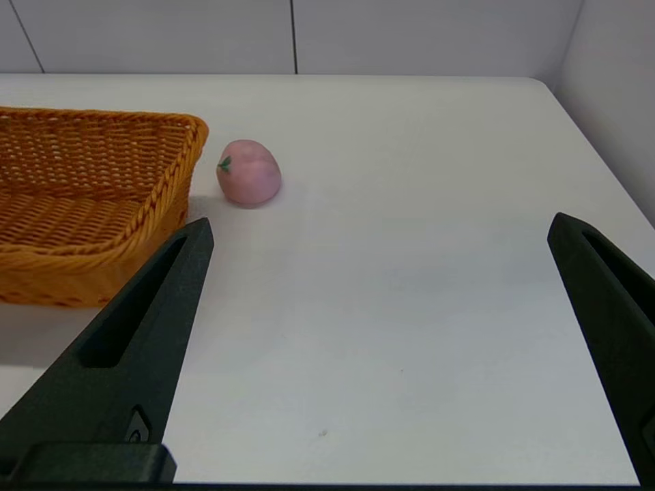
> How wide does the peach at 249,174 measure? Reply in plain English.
A grasp on the peach at 249,174 requires a jaw opening of about 0.058 metres.
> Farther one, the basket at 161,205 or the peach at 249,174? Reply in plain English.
In terms of distance to the camera, between the basket at 161,205 and the peach at 249,174 the larger belongs to the peach.
